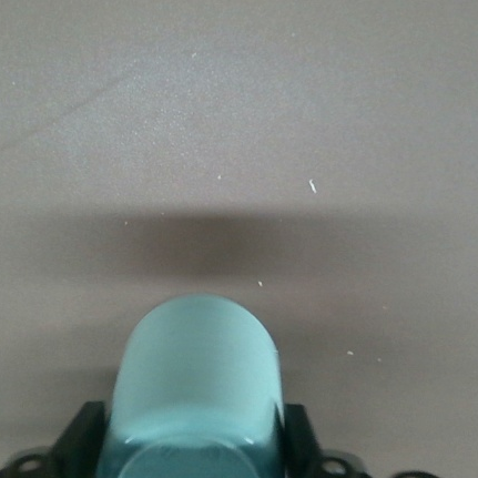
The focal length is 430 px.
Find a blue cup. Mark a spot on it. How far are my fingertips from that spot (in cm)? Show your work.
Where the fingertips would meet: at (197, 424), depth ≈ 16.4 cm
Blue cup: at (192, 455), depth ≈ 11.8 cm
Ahead = object depth − fingertip depth = 11.8 − 16.4 = -4.6 cm
Right of the fingertips ≈ 0.2 cm
Down from the fingertips ≈ -0.8 cm
Distance = √(ahead² + right² + down²) = √((-4.6)² + 0.2² + (-0.8)²) = 4.7 cm
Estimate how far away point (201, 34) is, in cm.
17.2
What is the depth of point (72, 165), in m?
0.182
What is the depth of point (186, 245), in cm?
19.0
